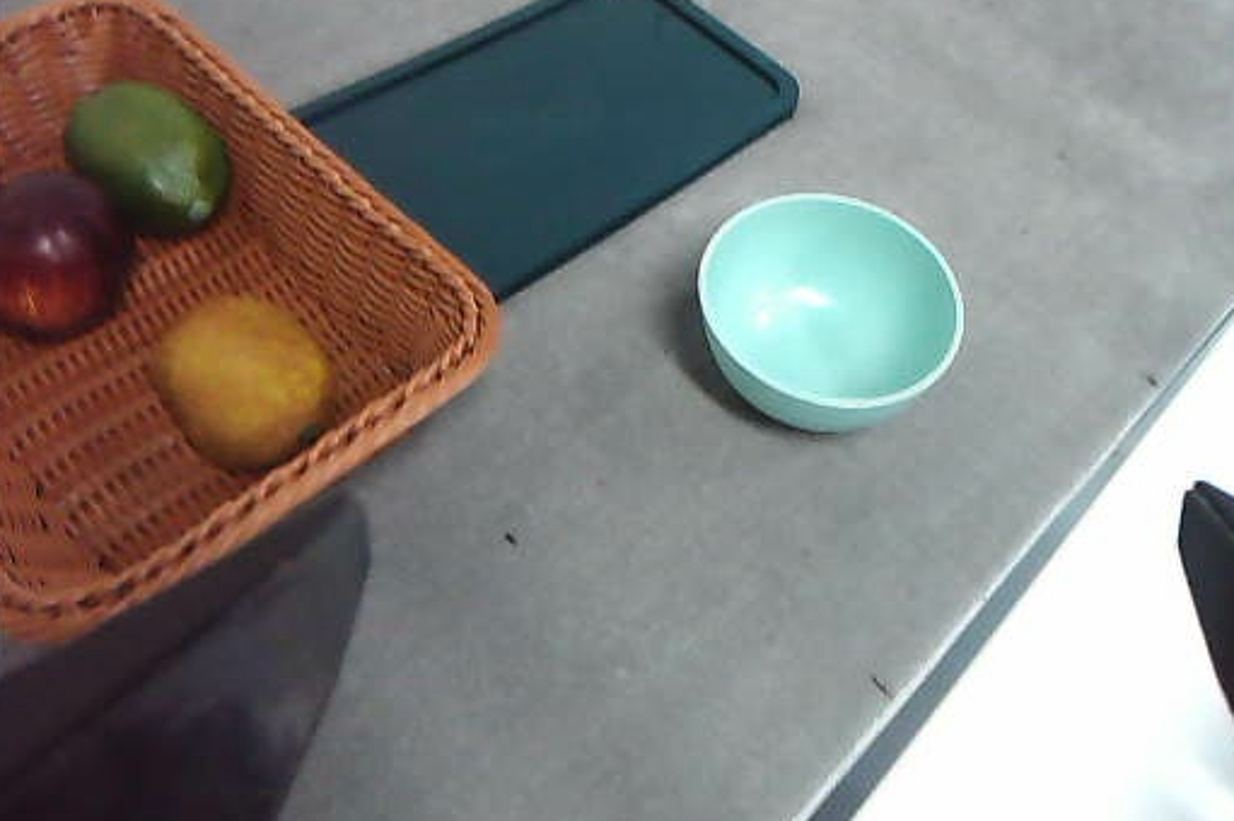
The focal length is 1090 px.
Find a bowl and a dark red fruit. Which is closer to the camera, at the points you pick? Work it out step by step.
Bowl: at (829, 312), depth ~ 52.9 cm
Dark red fruit: at (49, 257), depth ~ 42.8 cm
Depths: 42.8 < 52.9
Closer to the camera: dark red fruit
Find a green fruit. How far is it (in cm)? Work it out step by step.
Position in the image: (148, 155)
Edge pixels: (92, 92), (214, 219)
Apparent size = sqrt((214 - 92)**2 + (219 - 92)**2) = 176 px
Actual size ~ 7.7 cm
Depth = focal length * actual size / apparent size = 1090 * 7.7 / 176 = 47.7 cm
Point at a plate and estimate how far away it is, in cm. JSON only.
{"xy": [556, 114], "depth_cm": 60.8}
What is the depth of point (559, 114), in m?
0.608
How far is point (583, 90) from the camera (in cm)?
62.4
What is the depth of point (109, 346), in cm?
46.2
